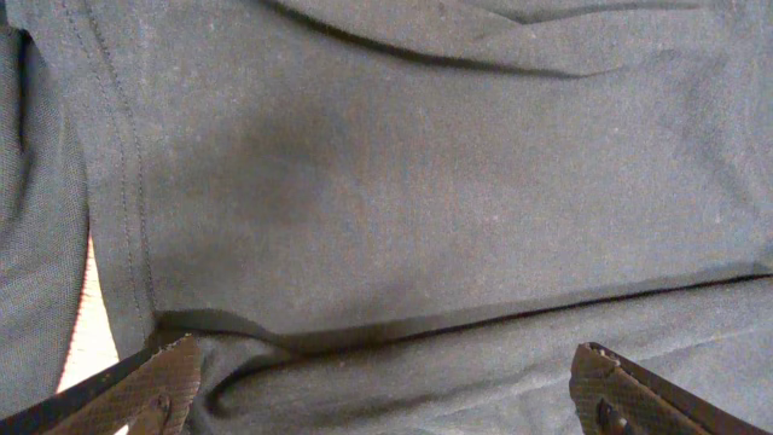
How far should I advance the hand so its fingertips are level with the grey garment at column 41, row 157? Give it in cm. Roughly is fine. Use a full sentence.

Moving straight along its axis, the tool tip reaches the level of the grey garment at column 41, row 157 after 8 cm.

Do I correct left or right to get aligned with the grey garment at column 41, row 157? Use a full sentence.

In this image, the grey garment at column 41, row 157 sits on the gripper's left.

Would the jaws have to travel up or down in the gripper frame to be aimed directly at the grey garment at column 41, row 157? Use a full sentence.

For pointing at the grey garment at column 41, row 157, the required vertical shift in the end effector's frame is up.

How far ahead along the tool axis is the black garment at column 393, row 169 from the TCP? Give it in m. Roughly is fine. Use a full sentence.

The approach depth from the fingertips to the black garment at column 393, row 169 is about 0.10 m.

